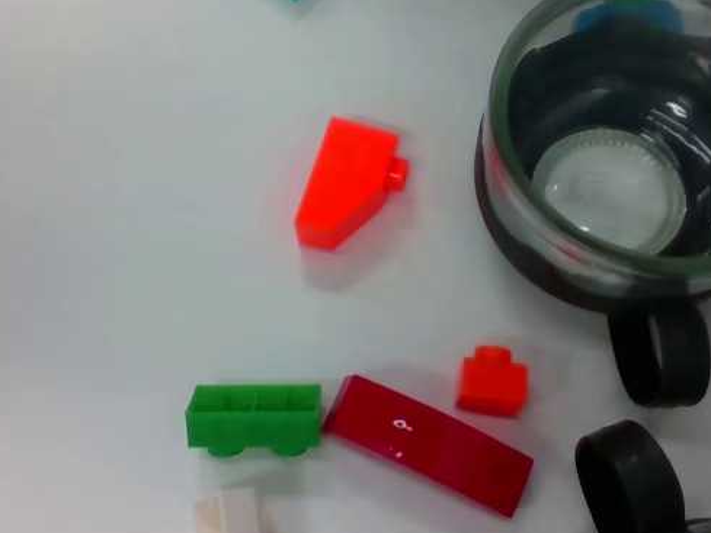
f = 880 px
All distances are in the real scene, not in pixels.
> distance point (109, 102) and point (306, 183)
Approximately 61 millimetres
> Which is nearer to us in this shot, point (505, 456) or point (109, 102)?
Point (505, 456)
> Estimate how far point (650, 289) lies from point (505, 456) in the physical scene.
Approximately 51 millimetres
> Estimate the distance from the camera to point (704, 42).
Approximately 218 millimetres
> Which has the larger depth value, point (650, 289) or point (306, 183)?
Point (306, 183)
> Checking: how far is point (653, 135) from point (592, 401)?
Approximately 74 millimetres
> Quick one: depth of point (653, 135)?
Approximately 239 millimetres
